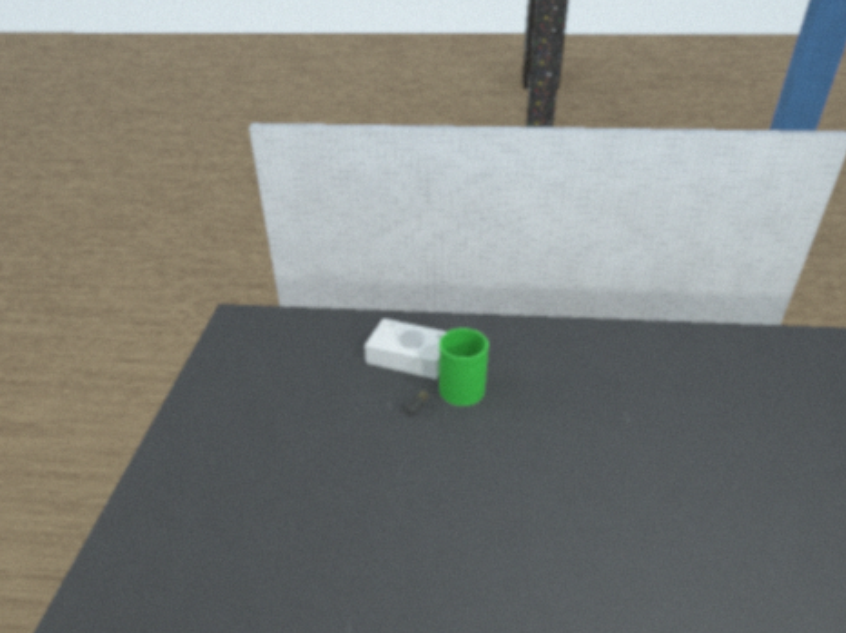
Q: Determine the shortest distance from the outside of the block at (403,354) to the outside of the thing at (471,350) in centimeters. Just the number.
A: 1.0
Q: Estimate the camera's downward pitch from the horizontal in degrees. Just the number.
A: 36
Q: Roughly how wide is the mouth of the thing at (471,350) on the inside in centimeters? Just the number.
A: 5.9
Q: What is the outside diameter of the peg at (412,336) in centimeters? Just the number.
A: 3.4
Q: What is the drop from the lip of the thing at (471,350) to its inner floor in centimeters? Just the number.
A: 8.0
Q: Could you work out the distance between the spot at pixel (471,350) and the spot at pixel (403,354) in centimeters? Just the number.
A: 9.7
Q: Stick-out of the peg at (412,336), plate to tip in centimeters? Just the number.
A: 1.0
